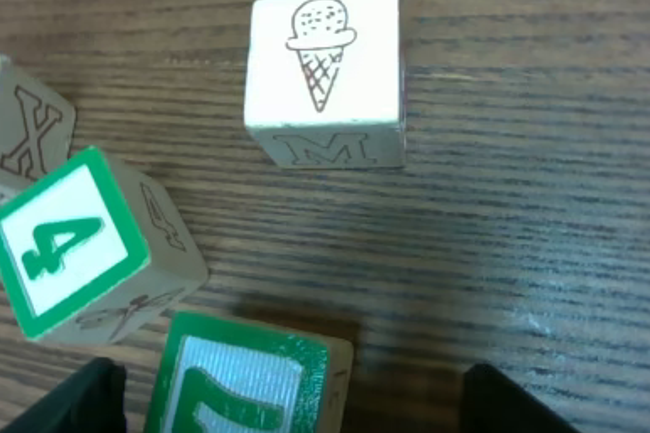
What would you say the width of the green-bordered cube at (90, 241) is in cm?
3.9 centimetres.
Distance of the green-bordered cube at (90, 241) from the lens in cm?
10.7 centimetres.
